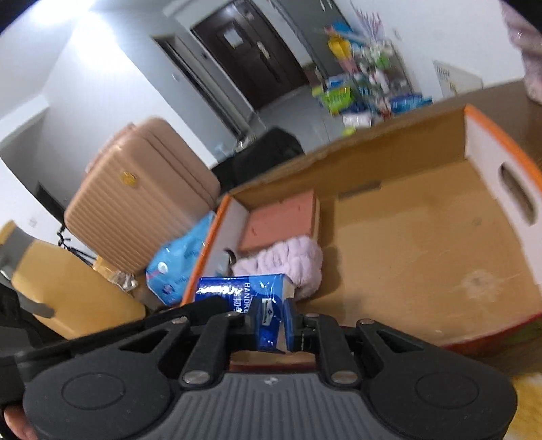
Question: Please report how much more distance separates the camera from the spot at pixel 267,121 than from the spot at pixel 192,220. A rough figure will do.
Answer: 3021 mm

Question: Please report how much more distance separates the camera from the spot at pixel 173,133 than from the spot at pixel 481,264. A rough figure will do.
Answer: 246 mm

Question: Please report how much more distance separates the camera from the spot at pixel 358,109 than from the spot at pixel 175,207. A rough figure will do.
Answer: 1684 mm

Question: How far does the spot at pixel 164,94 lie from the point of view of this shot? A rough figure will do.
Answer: 2095 mm

